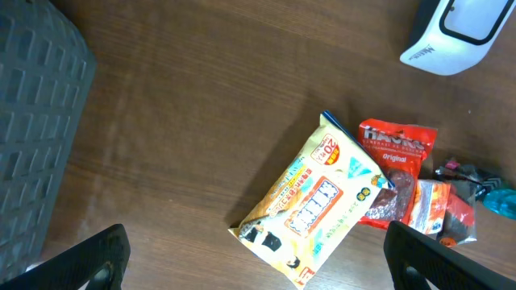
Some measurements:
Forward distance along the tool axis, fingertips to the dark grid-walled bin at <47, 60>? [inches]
6.9in
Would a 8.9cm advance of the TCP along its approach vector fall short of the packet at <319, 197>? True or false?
true
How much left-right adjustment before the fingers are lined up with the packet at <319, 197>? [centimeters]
8.1cm to the right
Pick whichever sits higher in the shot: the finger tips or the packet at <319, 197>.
the packet at <319, 197>
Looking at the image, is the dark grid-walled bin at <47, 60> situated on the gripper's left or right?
left
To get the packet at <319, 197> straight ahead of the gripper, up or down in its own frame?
down
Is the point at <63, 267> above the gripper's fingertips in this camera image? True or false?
false
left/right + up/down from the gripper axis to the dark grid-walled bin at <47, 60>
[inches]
7.6in to the left, 1.5in up
